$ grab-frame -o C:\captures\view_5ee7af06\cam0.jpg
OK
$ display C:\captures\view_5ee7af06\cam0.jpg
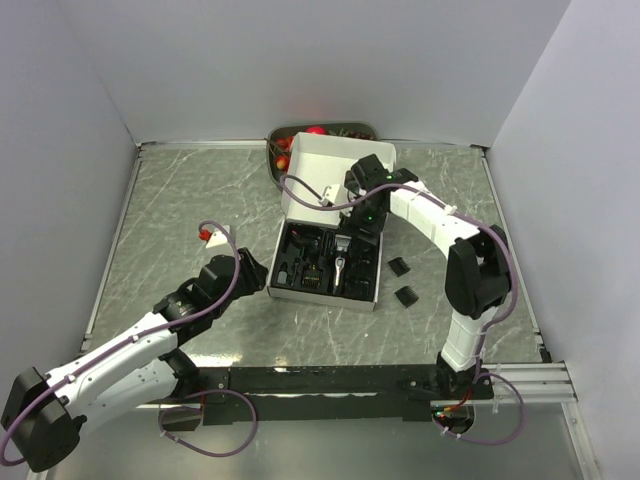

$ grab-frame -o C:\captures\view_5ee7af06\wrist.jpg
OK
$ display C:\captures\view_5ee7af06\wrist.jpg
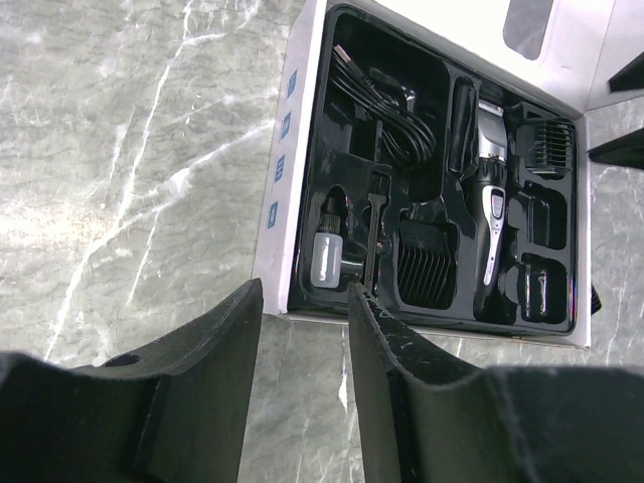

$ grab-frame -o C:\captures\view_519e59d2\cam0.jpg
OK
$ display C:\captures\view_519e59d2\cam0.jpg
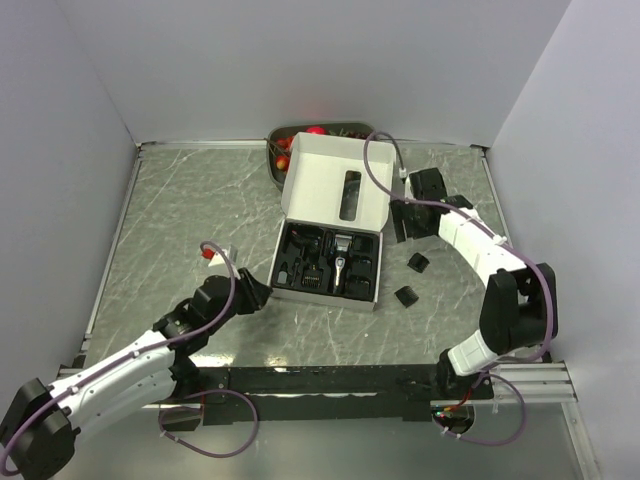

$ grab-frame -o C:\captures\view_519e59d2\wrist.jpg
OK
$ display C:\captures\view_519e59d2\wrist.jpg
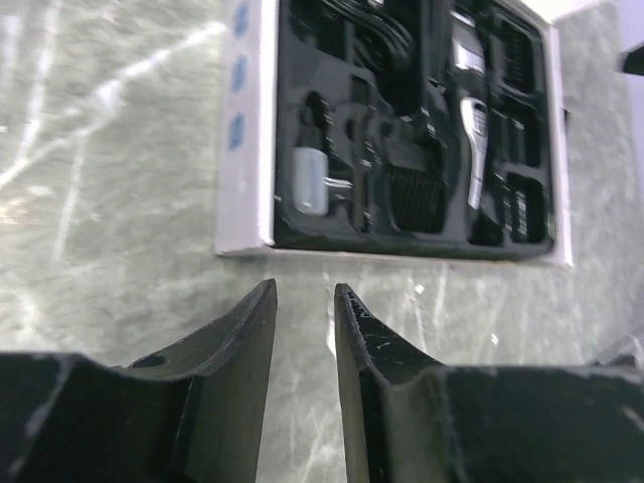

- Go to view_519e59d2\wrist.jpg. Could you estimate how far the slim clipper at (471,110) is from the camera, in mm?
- Its depth is about 273 mm.
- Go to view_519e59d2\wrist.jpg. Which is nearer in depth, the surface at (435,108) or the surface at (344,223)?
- The surface at (344,223) is closest.
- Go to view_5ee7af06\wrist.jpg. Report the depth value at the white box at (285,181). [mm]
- The camera is 230 mm from the white box at (285,181).
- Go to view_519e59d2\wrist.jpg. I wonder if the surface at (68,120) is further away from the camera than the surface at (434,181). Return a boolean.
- false
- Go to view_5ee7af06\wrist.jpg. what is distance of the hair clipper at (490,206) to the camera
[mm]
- Somewhere near 299 mm.
